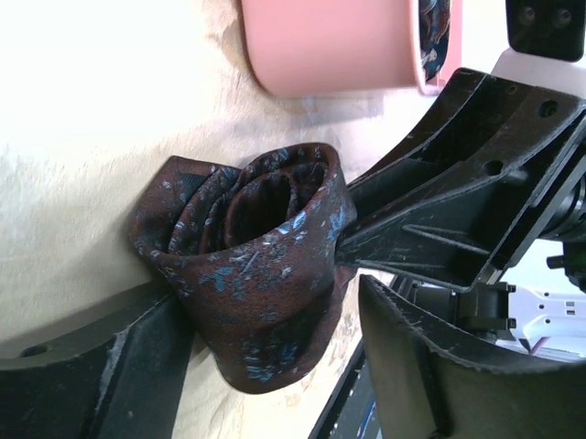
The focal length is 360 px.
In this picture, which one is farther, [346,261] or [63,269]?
[346,261]

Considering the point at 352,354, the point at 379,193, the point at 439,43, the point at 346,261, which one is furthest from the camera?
the point at 352,354

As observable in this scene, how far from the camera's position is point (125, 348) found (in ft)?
0.27

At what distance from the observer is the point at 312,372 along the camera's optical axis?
26.7 cm

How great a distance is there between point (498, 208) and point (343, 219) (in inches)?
3.39

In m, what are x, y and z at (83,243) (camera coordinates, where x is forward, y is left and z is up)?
(0.109, 0.066, -0.007)

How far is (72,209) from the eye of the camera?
0.11 meters

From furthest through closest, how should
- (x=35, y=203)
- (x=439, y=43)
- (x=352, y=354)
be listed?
(x=352, y=354) > (x=439, y=43) > (x=35, y=203)

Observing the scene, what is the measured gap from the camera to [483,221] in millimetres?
174

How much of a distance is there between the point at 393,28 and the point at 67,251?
0.14 m

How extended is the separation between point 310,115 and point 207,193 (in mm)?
130

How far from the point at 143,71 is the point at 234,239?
2.68 inches

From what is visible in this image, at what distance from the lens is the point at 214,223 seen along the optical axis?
0.14m

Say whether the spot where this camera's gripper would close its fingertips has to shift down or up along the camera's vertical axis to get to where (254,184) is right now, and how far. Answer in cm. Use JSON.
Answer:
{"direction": "up", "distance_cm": 4.0}

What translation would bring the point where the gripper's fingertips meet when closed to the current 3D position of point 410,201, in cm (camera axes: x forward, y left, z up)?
(0.6, -5.7, 3.3)

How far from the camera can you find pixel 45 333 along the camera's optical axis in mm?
100

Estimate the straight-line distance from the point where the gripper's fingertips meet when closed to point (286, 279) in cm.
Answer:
3.6

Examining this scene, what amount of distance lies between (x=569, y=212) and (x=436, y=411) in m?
0.19

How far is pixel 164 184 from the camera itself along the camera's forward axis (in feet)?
0.43

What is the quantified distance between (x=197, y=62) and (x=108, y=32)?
41mm

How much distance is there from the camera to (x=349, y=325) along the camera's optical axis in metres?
0.34

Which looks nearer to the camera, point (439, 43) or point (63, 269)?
point (63, 269)

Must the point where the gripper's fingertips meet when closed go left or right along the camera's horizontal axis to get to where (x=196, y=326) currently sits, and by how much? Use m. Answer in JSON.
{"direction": "left", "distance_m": 0.027}

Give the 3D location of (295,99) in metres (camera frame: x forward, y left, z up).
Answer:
(0.226, 0.002, 0.078)

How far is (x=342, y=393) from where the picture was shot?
0.33 metres

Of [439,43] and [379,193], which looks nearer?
[379,193]

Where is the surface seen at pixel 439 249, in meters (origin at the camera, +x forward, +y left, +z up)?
(0.177, -0.070, -0.013)
